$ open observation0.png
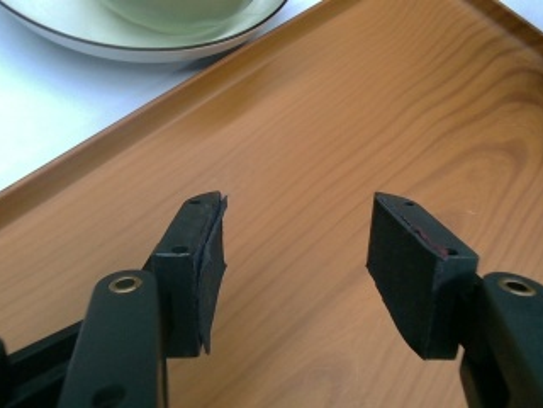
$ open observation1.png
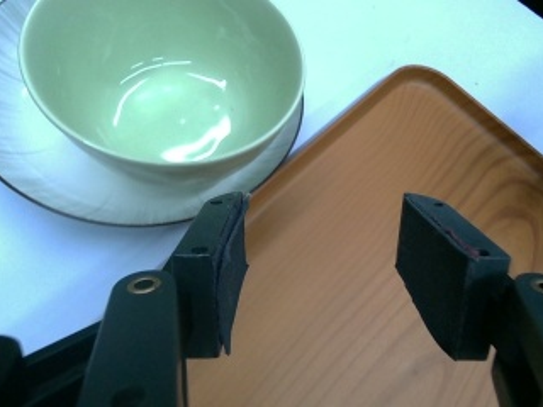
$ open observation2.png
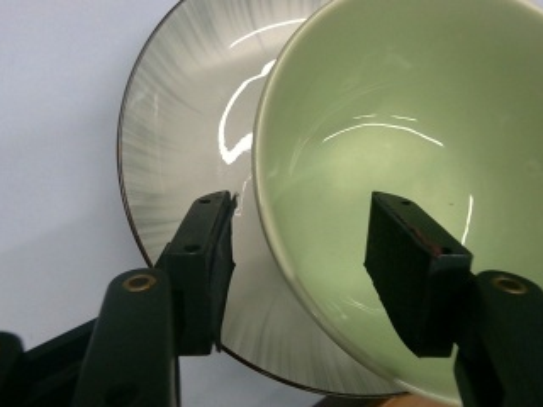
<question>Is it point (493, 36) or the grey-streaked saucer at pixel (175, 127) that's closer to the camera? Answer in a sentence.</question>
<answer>Point (493, 36) is closest.</answer>
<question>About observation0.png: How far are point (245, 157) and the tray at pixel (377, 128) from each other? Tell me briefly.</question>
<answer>Looks like 80 mm.</answer>
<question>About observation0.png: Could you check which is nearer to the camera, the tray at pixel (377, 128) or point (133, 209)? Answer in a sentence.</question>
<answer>Point (133, 209) is in front.</answer>
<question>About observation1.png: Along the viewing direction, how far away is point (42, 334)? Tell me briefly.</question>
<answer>176 mm, roughly.</answer>
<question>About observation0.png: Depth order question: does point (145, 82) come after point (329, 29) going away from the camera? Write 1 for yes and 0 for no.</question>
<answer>0</answer>
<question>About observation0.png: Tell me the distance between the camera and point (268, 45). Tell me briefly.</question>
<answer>Roughly 213 mm from the viewpoint.</answer>
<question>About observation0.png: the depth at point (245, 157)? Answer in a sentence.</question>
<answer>I'd estimate 187 mm.</answer>
